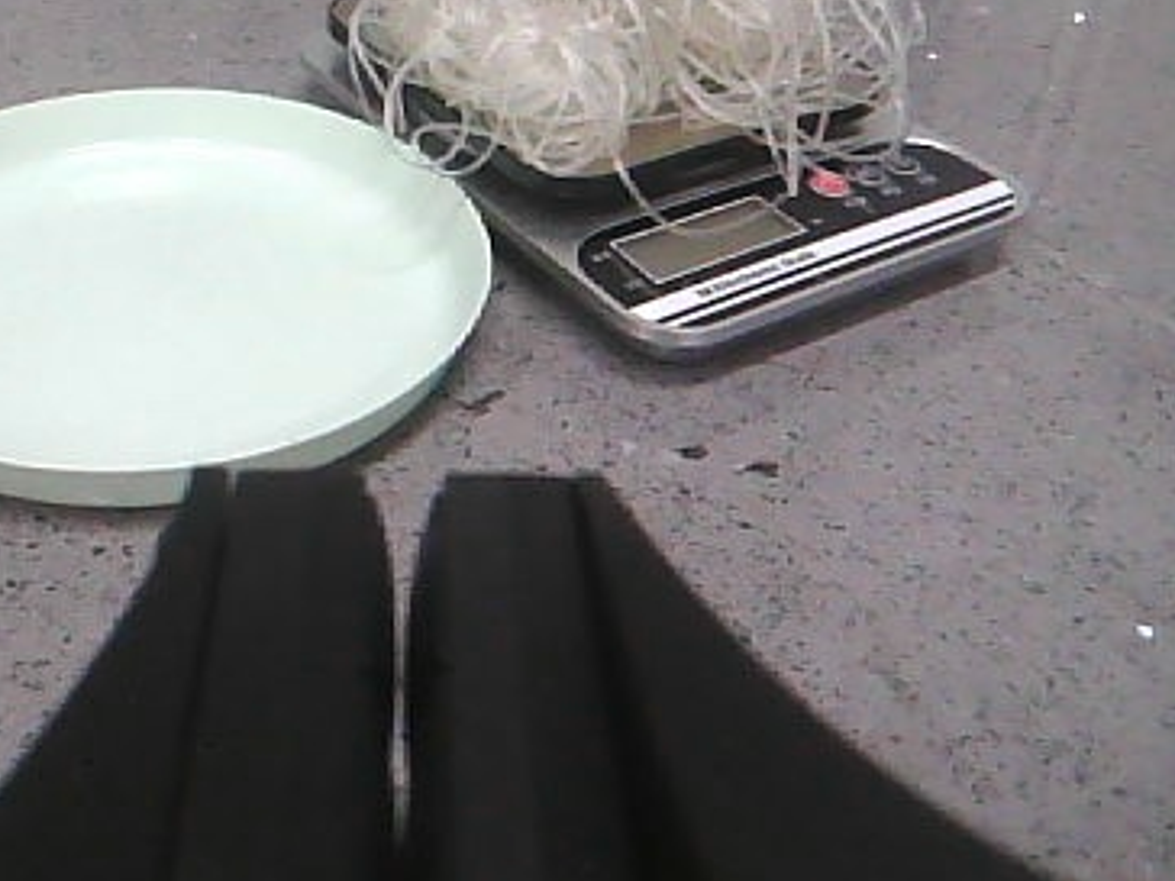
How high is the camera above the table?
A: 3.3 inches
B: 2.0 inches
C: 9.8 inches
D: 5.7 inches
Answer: C
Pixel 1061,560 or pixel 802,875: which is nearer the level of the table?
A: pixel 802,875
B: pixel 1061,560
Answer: B
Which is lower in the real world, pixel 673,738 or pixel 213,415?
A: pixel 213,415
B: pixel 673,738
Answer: A
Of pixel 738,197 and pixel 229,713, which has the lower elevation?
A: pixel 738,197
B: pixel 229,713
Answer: A
